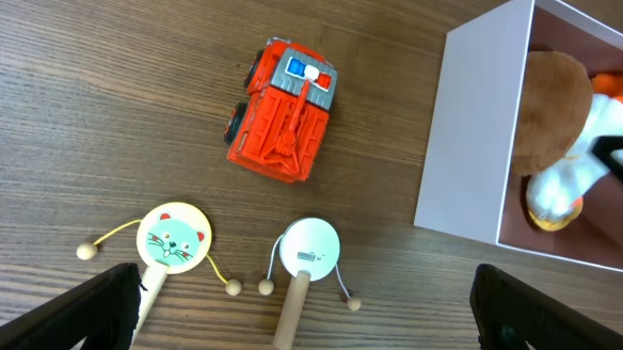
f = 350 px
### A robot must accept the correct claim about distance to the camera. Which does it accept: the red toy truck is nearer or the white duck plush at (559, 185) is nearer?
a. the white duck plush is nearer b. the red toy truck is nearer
b. the red toy truck is nearer

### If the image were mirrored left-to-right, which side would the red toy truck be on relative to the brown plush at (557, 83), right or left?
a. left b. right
b. right

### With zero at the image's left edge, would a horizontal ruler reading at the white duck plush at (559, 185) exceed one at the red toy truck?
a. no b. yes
b. yes

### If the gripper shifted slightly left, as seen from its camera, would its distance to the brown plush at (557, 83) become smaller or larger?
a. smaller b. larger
b. larger

